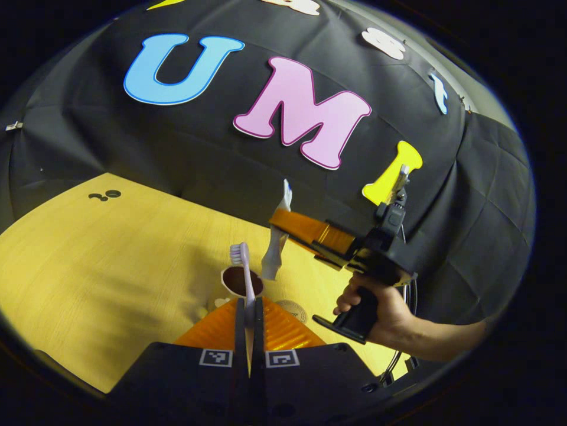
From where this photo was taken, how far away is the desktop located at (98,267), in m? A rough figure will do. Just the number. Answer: 0.21
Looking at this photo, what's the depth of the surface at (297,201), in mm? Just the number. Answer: 621
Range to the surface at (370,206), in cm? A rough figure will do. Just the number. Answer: 68
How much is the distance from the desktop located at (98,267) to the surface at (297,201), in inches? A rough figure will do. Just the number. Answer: 23
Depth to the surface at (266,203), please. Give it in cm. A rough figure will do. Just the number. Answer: 61
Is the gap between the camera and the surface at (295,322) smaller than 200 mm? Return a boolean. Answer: true
